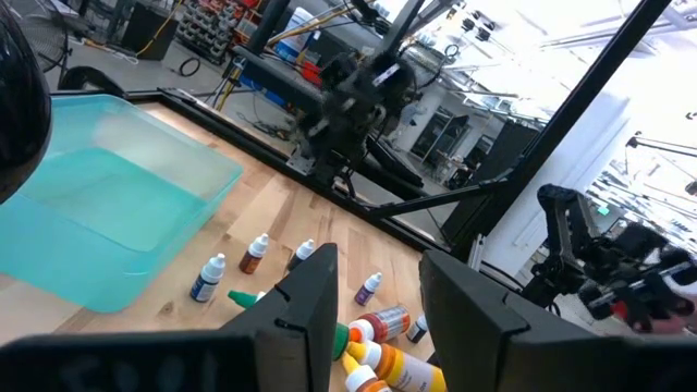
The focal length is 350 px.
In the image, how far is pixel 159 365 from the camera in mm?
36

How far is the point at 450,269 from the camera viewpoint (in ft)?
0.289

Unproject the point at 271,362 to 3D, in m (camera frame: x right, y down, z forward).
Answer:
(-0.009, 0.019, 0.040)

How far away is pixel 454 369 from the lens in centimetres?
8.2

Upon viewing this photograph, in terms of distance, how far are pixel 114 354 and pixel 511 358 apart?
5.8 cm

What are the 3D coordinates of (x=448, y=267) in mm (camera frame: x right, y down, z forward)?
(25, 17, 90)

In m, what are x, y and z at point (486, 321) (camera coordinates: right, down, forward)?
(0.026, 0.023, 0.067)

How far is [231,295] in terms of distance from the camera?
29.7 centimetres

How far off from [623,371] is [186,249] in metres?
0.359

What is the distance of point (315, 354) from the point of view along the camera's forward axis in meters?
0.069

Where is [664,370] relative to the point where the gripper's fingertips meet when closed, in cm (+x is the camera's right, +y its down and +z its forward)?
(2.3, -0.1, -7.2)

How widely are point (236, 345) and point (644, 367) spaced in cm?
4.3

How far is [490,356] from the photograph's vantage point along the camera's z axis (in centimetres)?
6.6

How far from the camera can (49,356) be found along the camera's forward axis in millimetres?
35

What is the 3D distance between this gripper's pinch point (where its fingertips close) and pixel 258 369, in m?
0.076

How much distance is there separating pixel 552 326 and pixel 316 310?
0.043 meters

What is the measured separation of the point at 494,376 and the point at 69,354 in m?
0.064

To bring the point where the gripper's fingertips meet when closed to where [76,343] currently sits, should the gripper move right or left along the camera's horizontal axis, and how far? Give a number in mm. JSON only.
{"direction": "left", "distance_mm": 38}

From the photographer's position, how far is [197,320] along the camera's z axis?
0.901ft

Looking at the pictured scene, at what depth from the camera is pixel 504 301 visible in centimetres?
7.1
